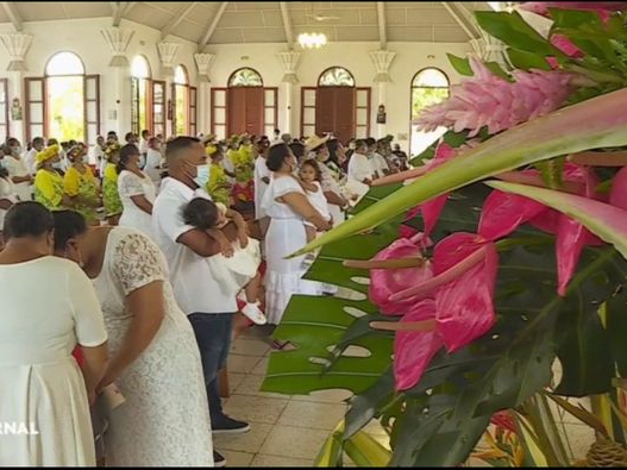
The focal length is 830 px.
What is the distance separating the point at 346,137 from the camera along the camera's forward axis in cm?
2116

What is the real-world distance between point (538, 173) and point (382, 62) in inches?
804

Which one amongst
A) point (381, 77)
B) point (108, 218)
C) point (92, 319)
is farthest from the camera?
point (381, 77)

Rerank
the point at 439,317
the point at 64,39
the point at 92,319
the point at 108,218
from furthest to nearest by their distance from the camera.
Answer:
the point at 64,39 → the point at 108,218 → the point at 92,319 → the point at 439,317

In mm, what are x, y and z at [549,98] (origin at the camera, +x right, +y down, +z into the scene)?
(131, -76, 465)

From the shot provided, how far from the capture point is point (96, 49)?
56.6ft

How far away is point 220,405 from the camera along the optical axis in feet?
14.7

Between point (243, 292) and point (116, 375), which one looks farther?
point (243, 292)

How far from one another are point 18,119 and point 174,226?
15067 mm

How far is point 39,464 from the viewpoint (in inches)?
97.0

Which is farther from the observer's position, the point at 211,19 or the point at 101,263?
the point at 211,19

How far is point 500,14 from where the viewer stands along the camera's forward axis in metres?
0.51

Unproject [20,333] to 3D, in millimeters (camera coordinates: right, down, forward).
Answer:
(-848, 286, 2410)

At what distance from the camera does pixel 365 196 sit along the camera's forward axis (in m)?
0.68

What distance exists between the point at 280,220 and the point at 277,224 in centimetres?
3

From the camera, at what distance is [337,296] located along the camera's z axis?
0.72 meters

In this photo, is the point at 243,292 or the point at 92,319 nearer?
the point at 92,319

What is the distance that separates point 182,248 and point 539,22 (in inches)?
139

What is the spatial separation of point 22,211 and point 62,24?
15.9 m

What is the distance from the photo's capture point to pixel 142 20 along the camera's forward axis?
17.9 m

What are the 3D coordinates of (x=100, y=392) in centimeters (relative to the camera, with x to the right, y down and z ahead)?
(-70, 52, 275)

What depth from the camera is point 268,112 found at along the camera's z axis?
21286 millimetres

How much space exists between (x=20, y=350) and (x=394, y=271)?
2.07m
